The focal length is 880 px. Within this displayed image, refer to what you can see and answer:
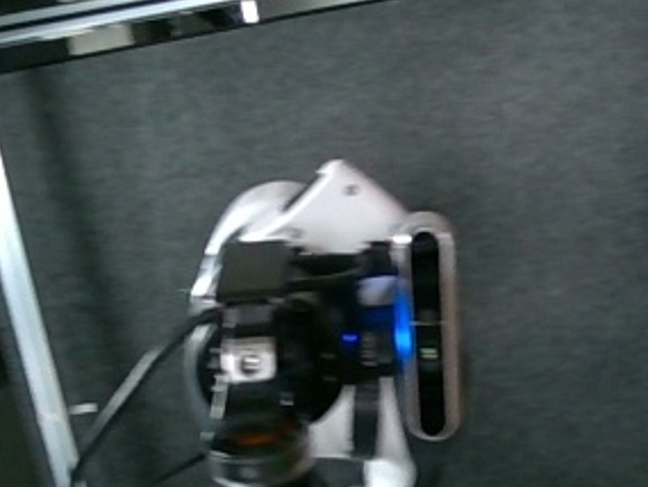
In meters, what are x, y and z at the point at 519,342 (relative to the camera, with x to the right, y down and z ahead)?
(0.351, 0.177, 1.542)

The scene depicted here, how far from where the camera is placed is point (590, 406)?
5.021 feet

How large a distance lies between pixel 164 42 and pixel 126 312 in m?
0.478

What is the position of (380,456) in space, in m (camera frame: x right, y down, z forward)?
(0.040, 0.150, 0.615)

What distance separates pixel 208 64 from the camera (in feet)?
5.194

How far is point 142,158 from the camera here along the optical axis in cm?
161.5

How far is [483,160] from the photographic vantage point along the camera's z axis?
1522mm

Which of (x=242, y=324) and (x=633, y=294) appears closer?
(x=242, y=324)

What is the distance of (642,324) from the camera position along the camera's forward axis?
59.03 inches

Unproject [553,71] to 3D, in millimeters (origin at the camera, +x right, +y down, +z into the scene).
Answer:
(393, -294, 1488)

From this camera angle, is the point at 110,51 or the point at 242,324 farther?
the point at 110,51

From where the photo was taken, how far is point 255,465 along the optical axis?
38.0 centimetres

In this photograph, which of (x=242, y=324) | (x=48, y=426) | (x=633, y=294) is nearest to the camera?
(x=242, y=324)

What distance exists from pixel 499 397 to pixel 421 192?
1.292ft

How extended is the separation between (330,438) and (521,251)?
0.991 m

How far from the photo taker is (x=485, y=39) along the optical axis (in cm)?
150.2

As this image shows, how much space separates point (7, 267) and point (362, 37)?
0.710 meters

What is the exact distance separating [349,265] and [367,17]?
46.04 inches

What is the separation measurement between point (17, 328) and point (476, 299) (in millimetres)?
789

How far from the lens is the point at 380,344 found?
0.422 meters

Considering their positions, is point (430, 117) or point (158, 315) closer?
point (430, 117)

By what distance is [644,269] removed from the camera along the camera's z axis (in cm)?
149.0

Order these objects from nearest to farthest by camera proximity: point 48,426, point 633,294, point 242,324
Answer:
point 242,324 → point 633,294 → point 48,426
